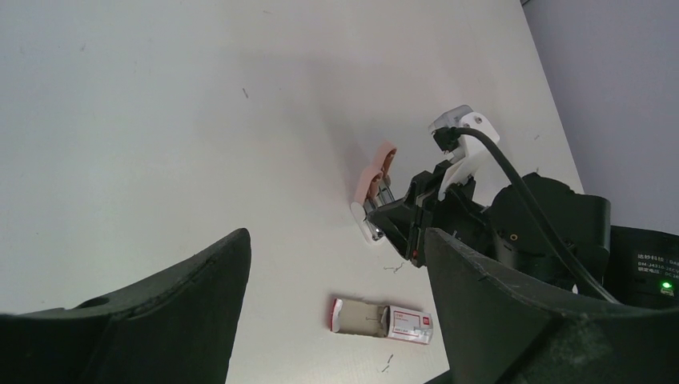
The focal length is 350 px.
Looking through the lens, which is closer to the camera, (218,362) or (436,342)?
(218,362)

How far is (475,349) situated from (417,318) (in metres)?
0.375

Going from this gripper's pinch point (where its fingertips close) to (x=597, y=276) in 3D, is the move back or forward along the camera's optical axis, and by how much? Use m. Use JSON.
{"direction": "forward", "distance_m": 0.074}

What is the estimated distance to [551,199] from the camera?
224mm

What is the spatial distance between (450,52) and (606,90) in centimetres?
38.6

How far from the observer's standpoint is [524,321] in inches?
2.71

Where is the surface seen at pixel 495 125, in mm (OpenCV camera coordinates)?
(288, -132, 648)

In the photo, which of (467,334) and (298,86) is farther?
(298,86)

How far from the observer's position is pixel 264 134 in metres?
0.422

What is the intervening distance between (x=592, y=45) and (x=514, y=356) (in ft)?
3.032

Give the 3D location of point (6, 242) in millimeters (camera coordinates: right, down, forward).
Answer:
(-282, 39, 287)

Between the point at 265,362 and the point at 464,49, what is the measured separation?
63.2cm

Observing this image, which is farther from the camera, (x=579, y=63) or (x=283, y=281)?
(x=579, y=63)

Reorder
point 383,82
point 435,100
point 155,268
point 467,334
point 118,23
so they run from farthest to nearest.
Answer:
point 435,100 → point 383,82 → point 118,23 → point 155,268 → point 467,334

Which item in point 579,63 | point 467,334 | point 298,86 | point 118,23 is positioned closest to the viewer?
point 467,334

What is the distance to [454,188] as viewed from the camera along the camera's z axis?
31.8 cm

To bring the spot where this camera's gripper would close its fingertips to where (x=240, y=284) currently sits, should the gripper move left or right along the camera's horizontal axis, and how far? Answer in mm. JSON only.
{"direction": "left", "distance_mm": 37}

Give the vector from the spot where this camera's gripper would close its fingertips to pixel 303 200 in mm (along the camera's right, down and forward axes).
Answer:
(-46, -11, 276)

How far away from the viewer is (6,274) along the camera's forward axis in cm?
28.2

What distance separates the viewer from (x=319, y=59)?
490 mm

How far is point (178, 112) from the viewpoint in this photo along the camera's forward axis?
0.380 meters

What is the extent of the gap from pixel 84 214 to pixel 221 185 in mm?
127

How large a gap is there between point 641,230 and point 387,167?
9.88 inches

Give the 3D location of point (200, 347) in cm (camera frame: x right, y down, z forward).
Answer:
(-4.0, 4.3, 9.6)

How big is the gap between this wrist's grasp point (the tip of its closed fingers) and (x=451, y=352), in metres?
0.063

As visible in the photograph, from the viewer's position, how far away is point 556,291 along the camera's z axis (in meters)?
0.079

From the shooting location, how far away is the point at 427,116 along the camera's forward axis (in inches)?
22.32
